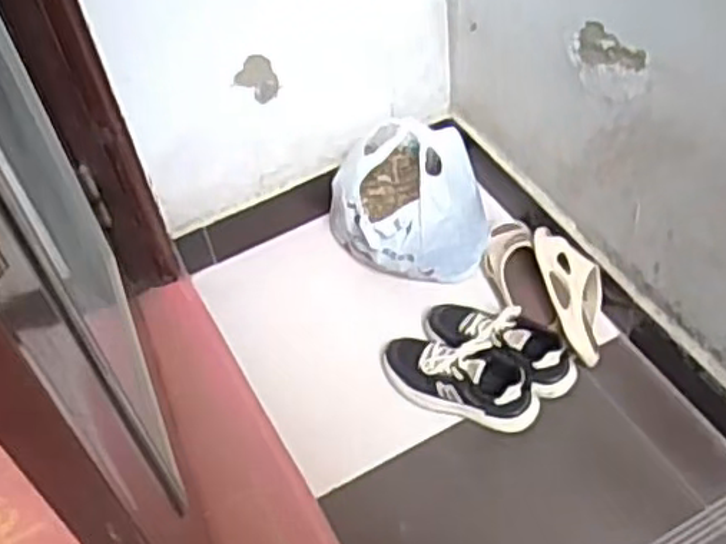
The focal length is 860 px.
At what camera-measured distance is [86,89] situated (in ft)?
4.66

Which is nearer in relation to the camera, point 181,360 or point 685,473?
point 685,473

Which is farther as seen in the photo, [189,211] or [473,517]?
[189,211]

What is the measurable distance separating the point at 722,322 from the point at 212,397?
90.7 cm

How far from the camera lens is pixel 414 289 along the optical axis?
70.89 inches

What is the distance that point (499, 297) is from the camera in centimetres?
169.6

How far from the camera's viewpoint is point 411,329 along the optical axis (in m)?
1.78

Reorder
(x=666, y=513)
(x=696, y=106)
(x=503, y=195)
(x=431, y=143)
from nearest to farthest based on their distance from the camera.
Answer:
(x=696, y=106), (x=666, y=513), (x=431, y=143), (x=503, y=195)

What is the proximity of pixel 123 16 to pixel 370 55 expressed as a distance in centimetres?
51.7

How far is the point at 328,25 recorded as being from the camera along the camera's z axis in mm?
1622

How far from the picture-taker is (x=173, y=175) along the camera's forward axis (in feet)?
5.41

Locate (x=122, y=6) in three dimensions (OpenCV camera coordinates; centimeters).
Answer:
(-38.4, -42.4, 136.7)

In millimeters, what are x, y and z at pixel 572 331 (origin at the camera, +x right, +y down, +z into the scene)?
(381, 108, 1577)

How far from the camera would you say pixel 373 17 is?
1663 millimetres

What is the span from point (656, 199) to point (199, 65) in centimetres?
80.8

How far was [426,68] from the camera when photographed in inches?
70.08

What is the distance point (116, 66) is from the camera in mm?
1424

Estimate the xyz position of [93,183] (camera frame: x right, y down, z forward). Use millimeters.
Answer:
(-490, -160, 1557)

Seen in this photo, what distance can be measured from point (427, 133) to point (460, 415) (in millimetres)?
542

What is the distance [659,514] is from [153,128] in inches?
43.57

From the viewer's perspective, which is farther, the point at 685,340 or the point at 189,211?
the point at 189,211

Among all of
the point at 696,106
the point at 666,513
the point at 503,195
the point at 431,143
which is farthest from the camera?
the point at 503,195

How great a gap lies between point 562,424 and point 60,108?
1.02 m
